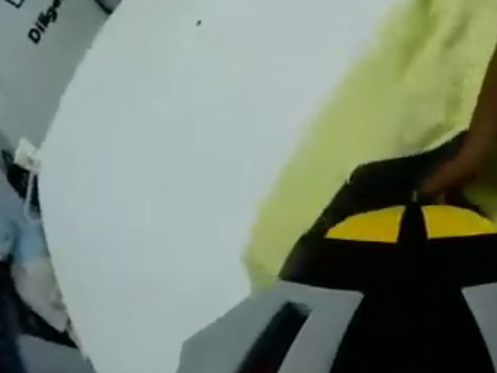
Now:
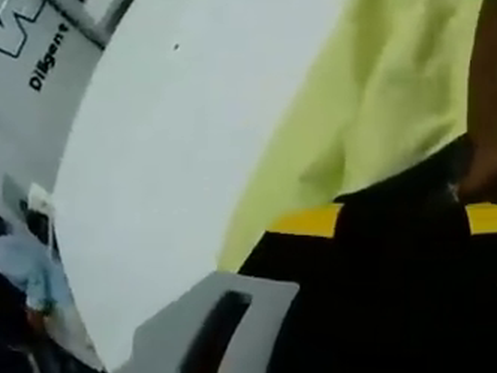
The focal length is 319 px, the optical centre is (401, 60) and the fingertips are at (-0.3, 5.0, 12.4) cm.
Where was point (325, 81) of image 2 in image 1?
[369, 86]
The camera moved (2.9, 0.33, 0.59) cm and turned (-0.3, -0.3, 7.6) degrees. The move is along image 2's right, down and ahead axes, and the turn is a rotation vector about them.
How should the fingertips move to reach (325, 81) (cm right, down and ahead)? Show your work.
Match in image 1: (369, 86)
Lens distortion: small
With the camera's turn undone = (369, 86) rotated by (0.3, 0.3, -7.6) degrees = (374, 88)
Disparity in x = 374 - 325 = 49 px
Pixels from centre = 374 - 401 = -27 px
Depth = (focal length * move right - pixels from centre * move ahead) / disparity = (319 * 2.9 - (-27) * 0.59) / 49 = (925.1 - (-15.93)) / 49 = 941.03 / 49 = 19.2 cm
Right of the camera = (x - centre x) * depth / focal length = (325 - 401) * 19.2 / 319 = -4.6 cm
Down from the camera = (y - centre y) * depth / focal length = (81 - 60) * 19.2 / 319 = 1.3 cm
Offset = (right, down, depth) - fingertips = (-4.6, 1.3, 19.2) - (-0.3, 5.0, 12.4) = (-4.3, -3.7, 6.8) cm
Would the fingertips close on that exact spot? no
